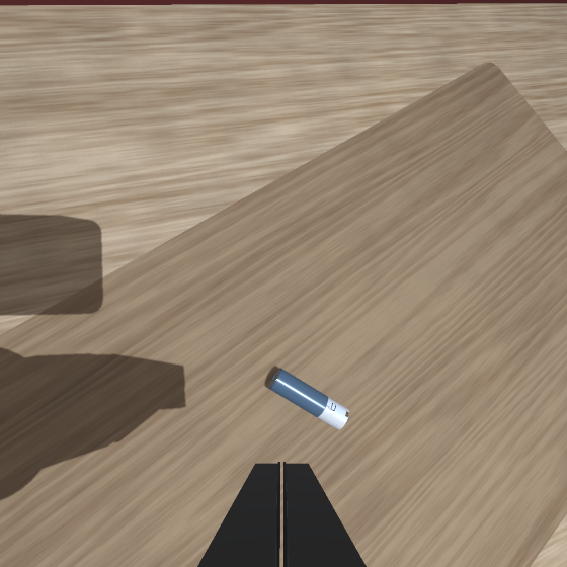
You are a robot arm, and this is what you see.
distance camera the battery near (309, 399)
22.4 cm

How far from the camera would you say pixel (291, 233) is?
26.5 cm

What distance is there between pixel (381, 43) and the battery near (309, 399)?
31.2 cm

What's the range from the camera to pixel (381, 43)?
33.4 cm

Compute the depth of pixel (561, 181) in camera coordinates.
34.4 cm

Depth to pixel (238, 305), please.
24.3 cm

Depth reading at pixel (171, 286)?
23.5 cm

